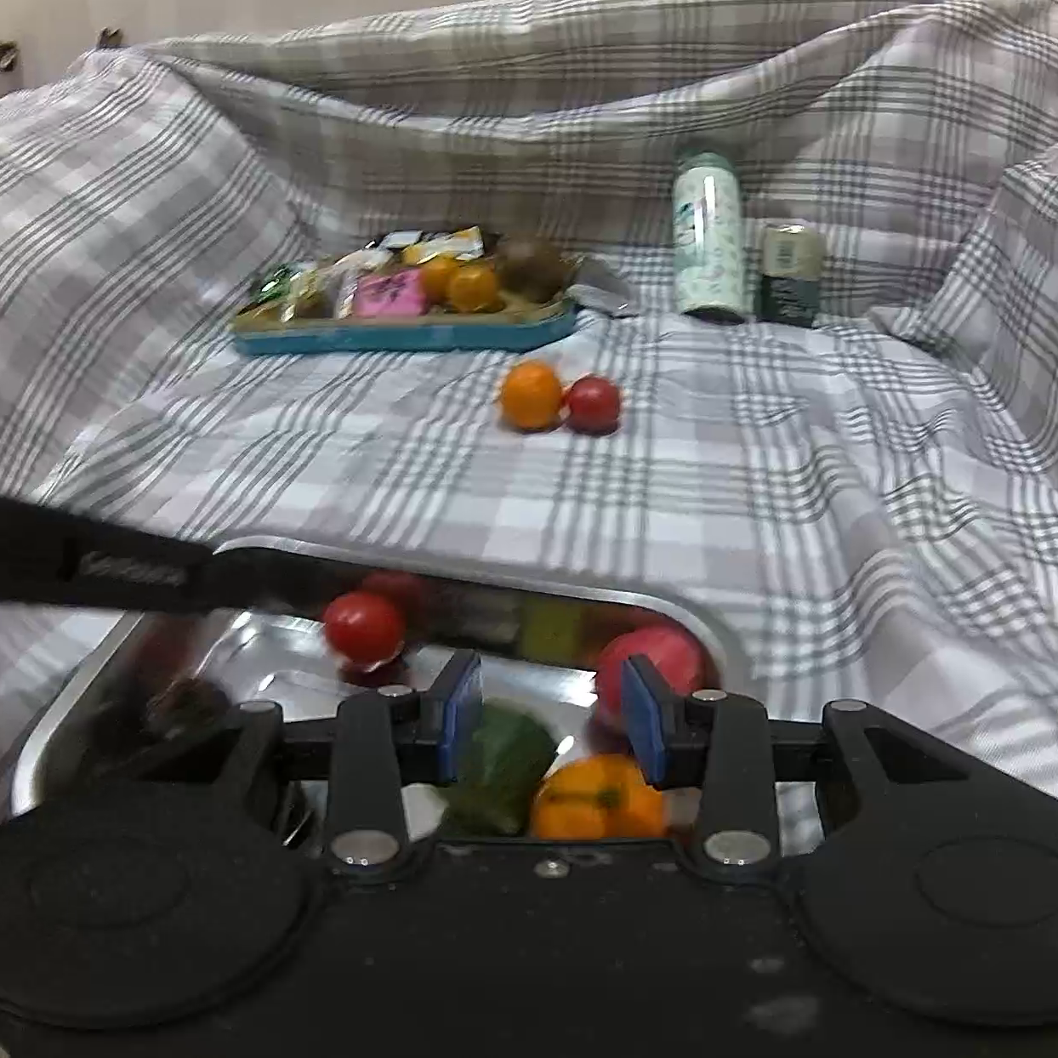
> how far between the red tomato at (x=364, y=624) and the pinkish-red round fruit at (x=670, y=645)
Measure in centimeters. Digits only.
12.2
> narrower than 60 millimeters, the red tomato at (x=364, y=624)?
Yep.
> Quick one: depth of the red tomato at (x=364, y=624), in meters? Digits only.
0.248
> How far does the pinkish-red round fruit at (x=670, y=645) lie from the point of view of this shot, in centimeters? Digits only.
22.9
